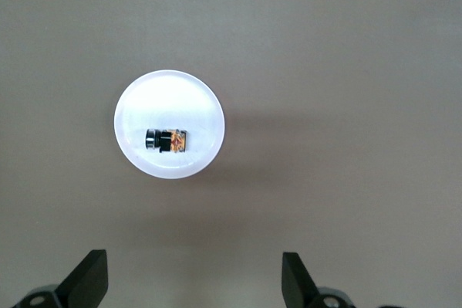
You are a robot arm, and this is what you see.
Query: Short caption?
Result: Small jar-like item on a white plate
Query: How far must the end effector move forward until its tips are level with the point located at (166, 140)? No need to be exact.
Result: 338 millimeters.
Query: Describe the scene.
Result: A round white plate sits on a plain greyish-brown surface, with a small black and orange cylindrical item lying on it. Two dark gripper fingers show at the bottom edge, spread apart.
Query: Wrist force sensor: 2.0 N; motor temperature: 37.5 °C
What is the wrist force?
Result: 2.0 N
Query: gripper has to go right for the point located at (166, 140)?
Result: Nope.
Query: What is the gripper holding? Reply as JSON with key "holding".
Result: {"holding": null}
